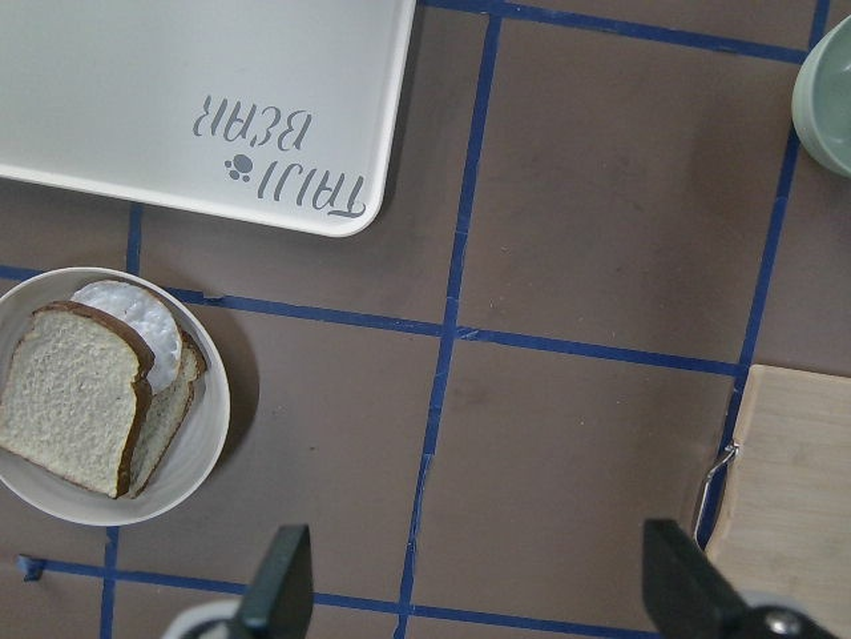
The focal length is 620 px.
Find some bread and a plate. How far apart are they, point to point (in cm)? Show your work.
Bread: pixel (75, 400), depth ≈ 44.4 cm
Plate: pixel (190, 458), depth ≈ 48.0 cm
Difference in the image plane ≈ 8.6 cm
Depth difference = 48.0 − 44.4 = 3.6 cm
Distance = √(difference in the image plane² + depth difference²) = √(8.6² + 3.6²) = 9.3 cm
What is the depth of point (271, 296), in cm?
47.4
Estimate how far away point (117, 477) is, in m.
0.46
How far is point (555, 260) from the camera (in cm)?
47.3
